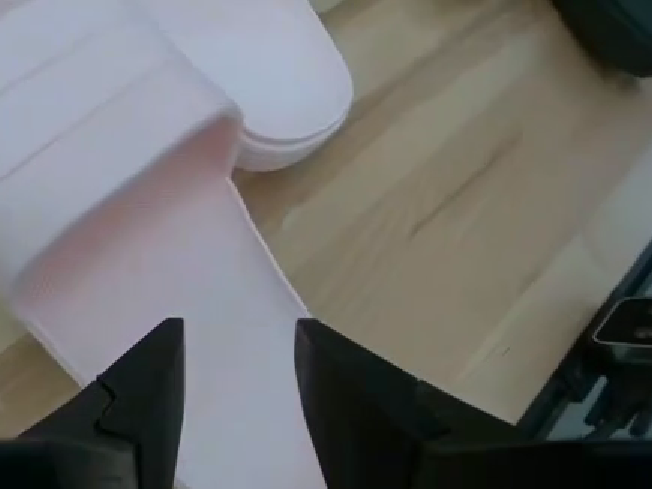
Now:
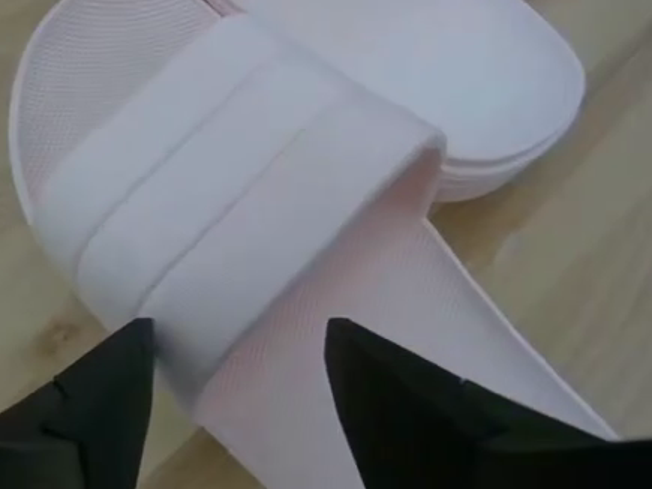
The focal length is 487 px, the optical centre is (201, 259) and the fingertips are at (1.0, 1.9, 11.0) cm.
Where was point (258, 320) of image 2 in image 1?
[69, 231]
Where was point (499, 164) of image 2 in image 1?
[286, 144]
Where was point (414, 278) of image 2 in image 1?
[214, 224]
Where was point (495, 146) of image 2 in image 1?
[284, 130]
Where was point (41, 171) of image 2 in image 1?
out of view
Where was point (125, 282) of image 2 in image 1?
out of view
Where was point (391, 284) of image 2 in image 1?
[196, 226]
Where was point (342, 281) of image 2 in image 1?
[152, 217]
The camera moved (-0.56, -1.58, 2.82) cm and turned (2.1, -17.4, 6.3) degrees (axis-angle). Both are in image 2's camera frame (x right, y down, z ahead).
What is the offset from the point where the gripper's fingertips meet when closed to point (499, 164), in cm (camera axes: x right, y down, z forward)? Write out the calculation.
Match in image 1: (286, 144)
Lens distortion: small
With the camera's turn undone = (286, 144) rotated by (-2.1, 17.4, -6.3) degrees = (436, 134)
Parallax in x = 436 - 499 = -63 px
Pixels from centre = 436 - 201 = 235 px
Depth = (focal length * move right - pixels from centre * move ahead) / parallax = (487 * (-0.56) - 235 * 2.82) / (-63) = (-272.72 - 662.7) / (-63) = -935.42 / (-63) = 14.8 cm
Right of the camera = (x - centre x) * depth / focal length = (499 - 201) * 14.8 / 487 = 9.1 cm
Down from the camera = (y - centre y) * depth / focal length = (164 - 259) * 14.8 / 487 = -2.9 cm
From the fingertips = (right, down, depth) - fingertips = (9.1, -2.9, 14.8) - (1.0, 1.9, 11.0) = (8.1, -4.8, 3.8) cm
If I closed now, would that point be between the fingertips? no
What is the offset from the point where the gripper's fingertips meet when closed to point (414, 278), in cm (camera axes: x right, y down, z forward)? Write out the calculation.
Match in image 1: (214, 224)
Lens distortion: small
With the camera's turn undone = (214, 224) rotated by (-2.1, 17.4, -6.3) degrees = (364, 231)
Parallax in x = 364 - 414 = -50 px
Pixels from centre = 364 - 201 = 163 px
Depth = (focal length * move right - pixels from centre * move ahead) / parallax = (487 * (-0.56) - 163 * 2.82) / (-50) = (-272.72 - 459.66) / (-50) = -732.38 / (-50) = 14.6 cm
Right of the camera = (x - centre x) * depth / focal length = (414 - 201) * 14.6 / 487 = 6.4 cm
Down from the camera = (y - centre y) * depth / focal length = (278 - 259) * 14.6 / 487 = 0.6 cm
From the fingertips = (right, down, depth) - fingertips = (6.4, 0.6, 14.6) - (1.0, 1.9, 11.0) = (5.4, -1.3, 3.6) cm
If I closed now, would that point be between the fingertips? no
